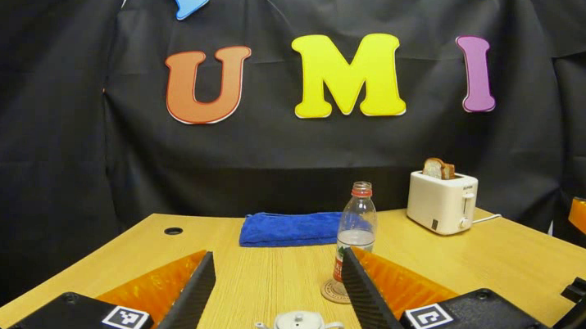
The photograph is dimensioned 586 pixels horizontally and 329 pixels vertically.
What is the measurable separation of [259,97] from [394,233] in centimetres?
59.2

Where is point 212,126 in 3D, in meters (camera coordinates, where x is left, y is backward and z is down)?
(0.251, -0.782, -0.133)

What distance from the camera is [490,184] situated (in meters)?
0.714

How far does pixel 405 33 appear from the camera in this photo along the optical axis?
2.331 feet

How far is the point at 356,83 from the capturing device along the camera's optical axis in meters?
0.741

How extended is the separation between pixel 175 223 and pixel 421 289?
76.6cm

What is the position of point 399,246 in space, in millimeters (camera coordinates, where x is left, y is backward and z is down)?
(-251, -557, 223)

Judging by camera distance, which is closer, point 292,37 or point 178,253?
point 178,253

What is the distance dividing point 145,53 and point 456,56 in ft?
3.620

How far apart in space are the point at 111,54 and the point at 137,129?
0.380 metres

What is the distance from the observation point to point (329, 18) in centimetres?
72.8

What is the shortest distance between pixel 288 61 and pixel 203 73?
0.286 metres

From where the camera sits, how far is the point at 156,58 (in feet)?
2.566

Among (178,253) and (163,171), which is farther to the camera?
(163,171)

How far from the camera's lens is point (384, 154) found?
0.755m

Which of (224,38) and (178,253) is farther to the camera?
(224,38)

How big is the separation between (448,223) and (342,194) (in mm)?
337

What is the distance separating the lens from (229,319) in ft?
1.069

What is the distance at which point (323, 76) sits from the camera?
0.749 meters

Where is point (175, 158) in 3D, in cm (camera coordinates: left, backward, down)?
(37.7, -78.4, -1.8)

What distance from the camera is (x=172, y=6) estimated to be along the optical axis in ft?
2.577
